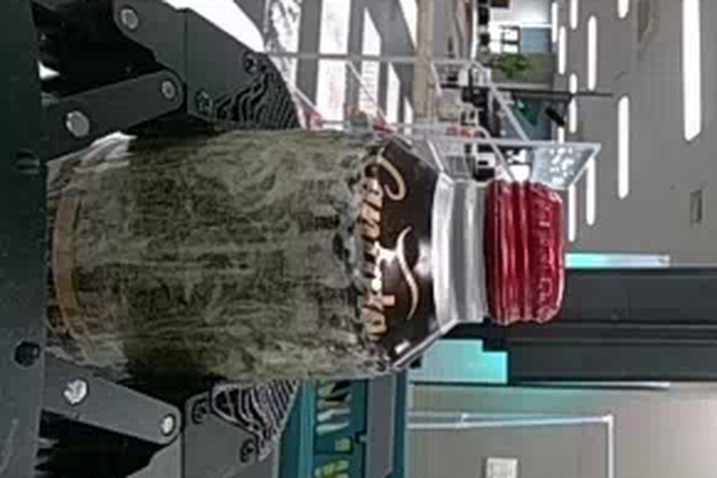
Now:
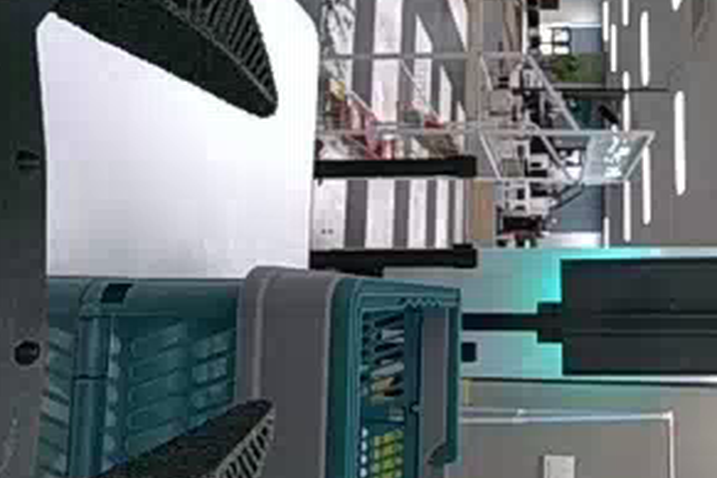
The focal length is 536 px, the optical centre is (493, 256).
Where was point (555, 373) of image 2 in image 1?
[499, 379]
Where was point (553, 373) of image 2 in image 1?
[496, 379]
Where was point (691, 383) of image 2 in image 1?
[628, 386]
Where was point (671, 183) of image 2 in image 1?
[614, 185]
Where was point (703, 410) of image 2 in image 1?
[639, 411]
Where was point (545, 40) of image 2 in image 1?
[495, 38]
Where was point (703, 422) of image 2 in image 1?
[639, 423]
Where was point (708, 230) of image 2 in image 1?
[648, 234]
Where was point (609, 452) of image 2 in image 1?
[550, 454]
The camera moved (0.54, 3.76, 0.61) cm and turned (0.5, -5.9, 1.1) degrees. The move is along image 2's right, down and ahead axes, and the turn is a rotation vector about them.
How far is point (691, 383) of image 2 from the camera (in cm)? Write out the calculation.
Same point in image 1: (628, 386)
Lens distortion: small
Corrected for the turn = (628, 386) rotated by (-0.5, 5.9, -1.1) degrees = (691, 392)
Disparity in y = 392 - 383 = 9 px, too small to triangulate
Estimated depth ≈ 219.8 cm
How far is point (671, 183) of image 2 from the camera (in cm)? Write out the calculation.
Same point in image 1: (614, 185)
Lens distortion: small
Corrected for the turn = (614, 185) rotated by (-0.5, 5.9, -1.1) degrees = (672, 185)
Disparity in y = 185 - 183 = 2 px, too small to triangulate
Estimated depth ≈ 624.8 cm
